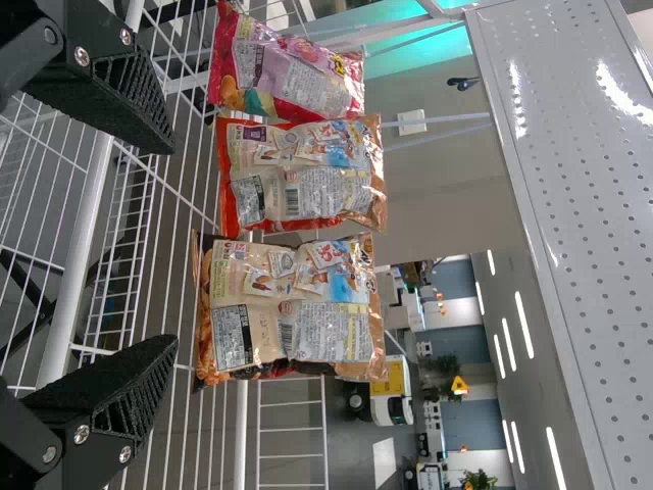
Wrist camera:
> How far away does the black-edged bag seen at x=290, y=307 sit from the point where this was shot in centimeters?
40 centimeters.
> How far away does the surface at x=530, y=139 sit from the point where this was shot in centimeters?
49 centimeters.
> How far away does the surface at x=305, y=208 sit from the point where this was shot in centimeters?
48 centimeters.
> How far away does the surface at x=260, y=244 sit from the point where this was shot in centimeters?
45 centimeters.
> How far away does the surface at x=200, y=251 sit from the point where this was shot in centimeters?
43 centimeters.
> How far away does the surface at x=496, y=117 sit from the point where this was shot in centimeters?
52 centimeters.
